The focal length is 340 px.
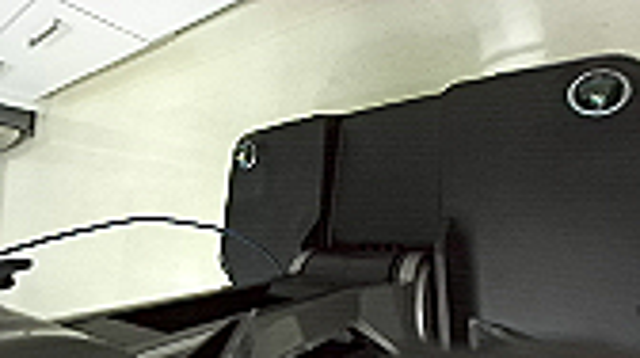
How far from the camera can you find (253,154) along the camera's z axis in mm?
669

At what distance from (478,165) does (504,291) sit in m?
0.155

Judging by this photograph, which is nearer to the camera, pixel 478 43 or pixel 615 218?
pixel 615 218

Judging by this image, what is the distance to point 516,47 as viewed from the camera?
28.02 inches

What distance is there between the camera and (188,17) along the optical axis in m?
1.168

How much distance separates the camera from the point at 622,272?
0.368 m

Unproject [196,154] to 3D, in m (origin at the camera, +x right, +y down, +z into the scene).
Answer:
(-0.435, -0.086, 1.218)

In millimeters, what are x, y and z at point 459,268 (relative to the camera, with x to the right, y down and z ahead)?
(173, 112, 426)

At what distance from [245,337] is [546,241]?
0.393 meters

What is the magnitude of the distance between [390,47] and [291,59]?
1.014 ft

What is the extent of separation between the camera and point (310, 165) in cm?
60.2

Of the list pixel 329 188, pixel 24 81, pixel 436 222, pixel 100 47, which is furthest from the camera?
pixel 24 81

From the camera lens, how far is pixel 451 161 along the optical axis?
1.502 ft

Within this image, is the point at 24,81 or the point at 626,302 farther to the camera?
the point at 24,81

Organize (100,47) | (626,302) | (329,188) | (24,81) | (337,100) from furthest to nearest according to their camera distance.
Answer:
(24,81) > (100,47) > (337,100) > (329,188) > (626,302)

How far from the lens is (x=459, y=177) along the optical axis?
0.449 meters

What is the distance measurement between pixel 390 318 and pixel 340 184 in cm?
28.3

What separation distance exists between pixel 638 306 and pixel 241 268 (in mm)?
552

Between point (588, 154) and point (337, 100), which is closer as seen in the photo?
point (588, 154)

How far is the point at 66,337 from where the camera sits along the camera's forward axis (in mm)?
112

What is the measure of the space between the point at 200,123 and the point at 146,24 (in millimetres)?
393

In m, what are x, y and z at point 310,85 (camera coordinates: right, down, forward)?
(-0.025, -0.262, 0.970)

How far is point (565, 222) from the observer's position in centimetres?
39.5
